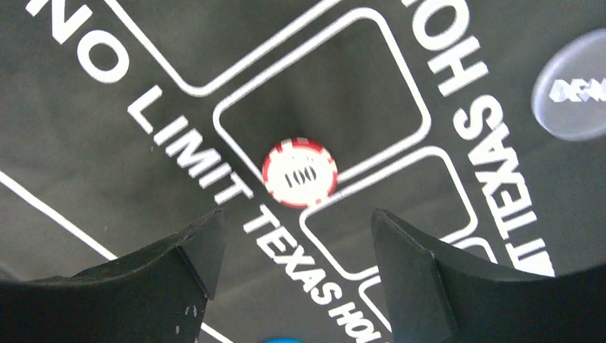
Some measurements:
Tell me how far into the scene the spot at (384, 323) sits, measured from the camera. Roughly is fine. -> 25 cm
camera to the spot at (244, 272) distance pls
Roughly is fine. -> 22 cm
Determine whether the spot at (333, 143) is positioned at a distance of less than 6.5 cm from the camera. -> no
So how far away from us is the spot at (16, 88) in this picture? Roughly is fine. -> 15 cm
Does the spot at (176, 16) or the spot at (371, 266) sit farther from the camera? -> the spot at (371, 266)
